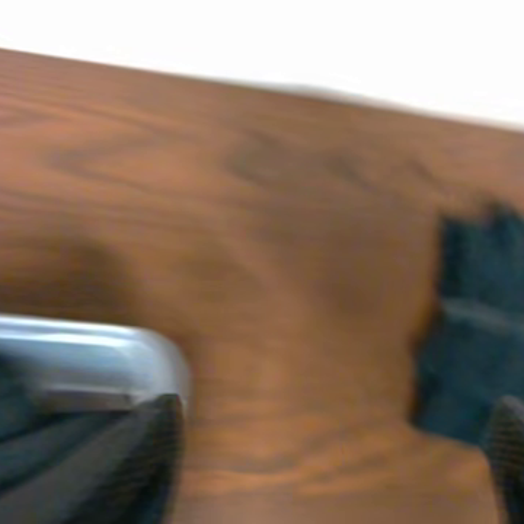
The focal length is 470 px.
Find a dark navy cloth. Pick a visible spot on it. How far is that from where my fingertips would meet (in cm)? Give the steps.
Where the fingertips would meet: pixel (333, 433), depth ≈ 9.5 cm
Dark navy cloth: pixel (497, 328), depth ≈ 41.0 cm
Forward = object depth - fingertip depth = 41.0 - 9.5 = 31.5 cm
Right of the fingertips ≈ 14.1 cm
Down from the fingertips ≈ 2.4 cm
Total distance = sqrt(forward^2 + right^2 + down^2) = sqrt(31.5^2 + 14.1^2 + 2.4^2) = 34.6 cm
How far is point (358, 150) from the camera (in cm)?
44.5
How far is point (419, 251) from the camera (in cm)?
42.3
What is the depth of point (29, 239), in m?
0.348
